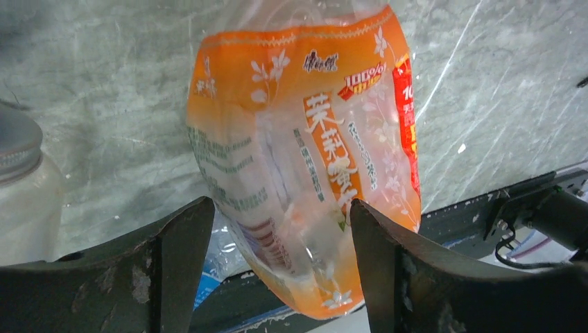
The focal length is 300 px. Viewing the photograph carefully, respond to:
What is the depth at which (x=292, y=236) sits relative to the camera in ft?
0.442

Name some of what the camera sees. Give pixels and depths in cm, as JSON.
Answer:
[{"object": "squashed orange-labelled bottle", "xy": [305, 125], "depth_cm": 13.8}]

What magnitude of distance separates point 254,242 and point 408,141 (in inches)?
4.32

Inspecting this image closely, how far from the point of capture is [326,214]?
14.6cm

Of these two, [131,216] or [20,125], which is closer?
[20,125]

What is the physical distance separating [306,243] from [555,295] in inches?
4.17

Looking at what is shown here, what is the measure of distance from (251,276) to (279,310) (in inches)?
2.43

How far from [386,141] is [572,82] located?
297mm

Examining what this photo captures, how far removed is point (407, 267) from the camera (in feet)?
0.251

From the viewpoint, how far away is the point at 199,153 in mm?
122

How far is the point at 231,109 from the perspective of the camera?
0.357 feet

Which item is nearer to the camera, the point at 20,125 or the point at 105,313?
the point at 105,313

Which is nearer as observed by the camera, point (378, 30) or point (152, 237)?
point (152, 237)

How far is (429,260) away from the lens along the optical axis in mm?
73

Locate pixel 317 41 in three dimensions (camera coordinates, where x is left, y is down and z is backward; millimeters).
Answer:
(-10, -51, -120)

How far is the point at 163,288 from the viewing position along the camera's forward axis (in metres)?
0.093

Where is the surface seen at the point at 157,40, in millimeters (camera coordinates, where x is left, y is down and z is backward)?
(66, -62, -144)

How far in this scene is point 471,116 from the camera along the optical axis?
0.273 metres
